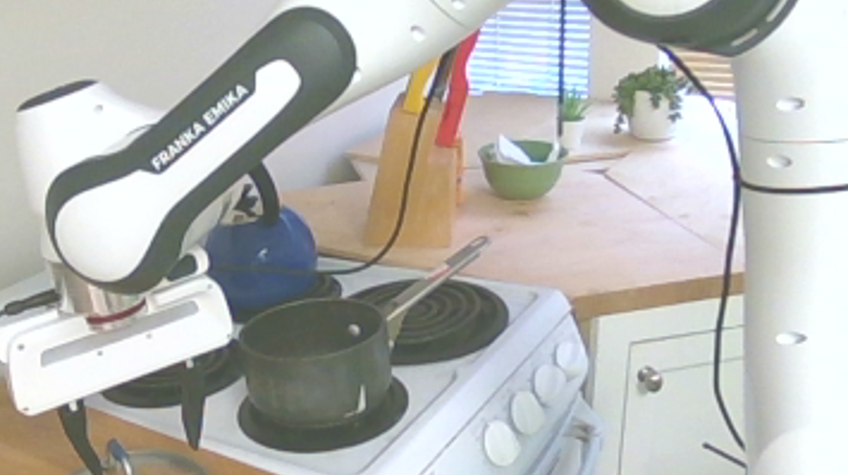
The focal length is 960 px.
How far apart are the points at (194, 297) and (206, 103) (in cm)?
27.0
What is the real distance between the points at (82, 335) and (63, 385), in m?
0.045
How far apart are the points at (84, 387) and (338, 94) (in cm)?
36.5
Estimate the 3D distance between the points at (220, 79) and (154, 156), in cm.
6.8
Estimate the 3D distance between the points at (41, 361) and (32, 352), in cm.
1.3
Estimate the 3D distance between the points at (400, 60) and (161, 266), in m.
0.211
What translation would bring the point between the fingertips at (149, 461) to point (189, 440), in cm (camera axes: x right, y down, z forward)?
3.7, -2.0, 0.1
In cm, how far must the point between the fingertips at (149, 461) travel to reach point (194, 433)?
4.9
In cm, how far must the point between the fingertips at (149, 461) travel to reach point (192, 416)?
5.9
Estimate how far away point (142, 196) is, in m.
0.632
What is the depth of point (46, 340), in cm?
79.0
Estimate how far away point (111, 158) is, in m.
0.636
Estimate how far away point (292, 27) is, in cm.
58.4
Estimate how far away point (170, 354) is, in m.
0.847
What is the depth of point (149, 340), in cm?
83.4
